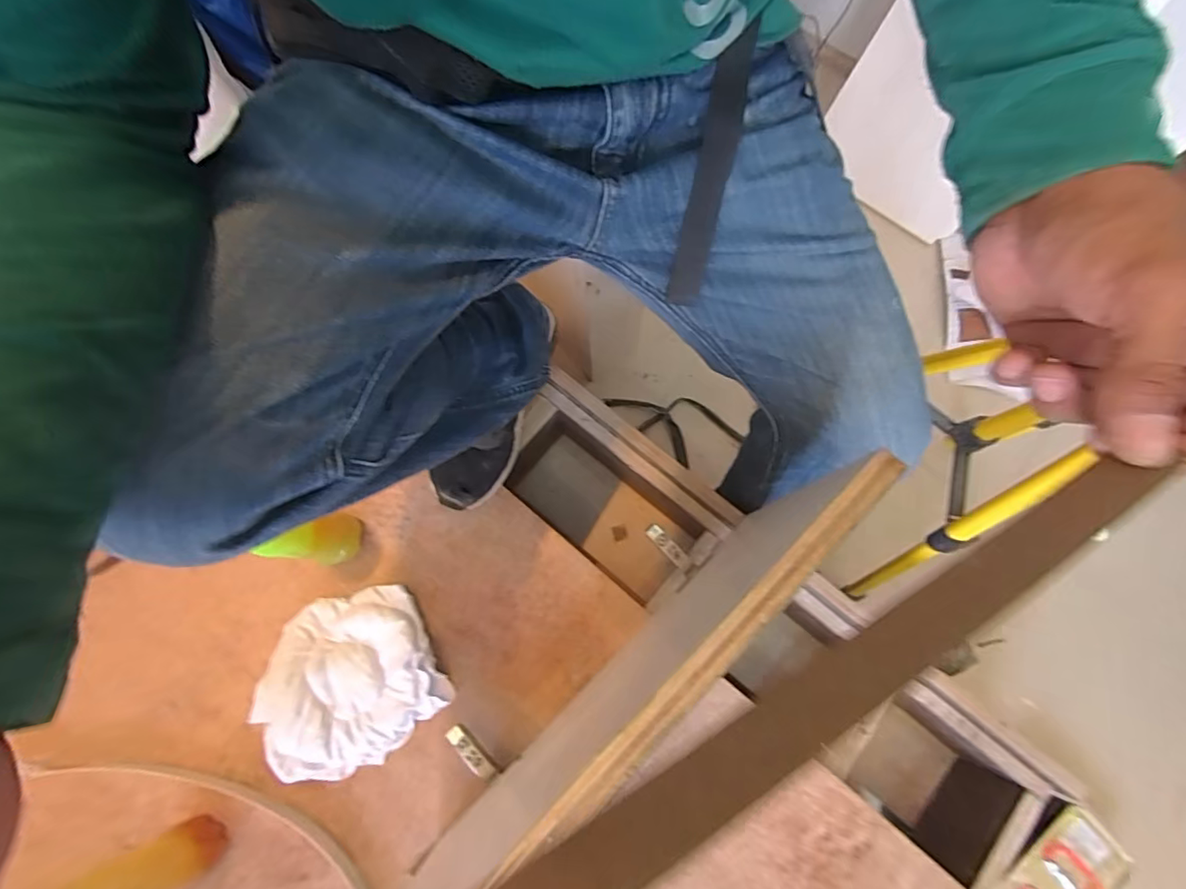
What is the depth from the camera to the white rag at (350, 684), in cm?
58.3
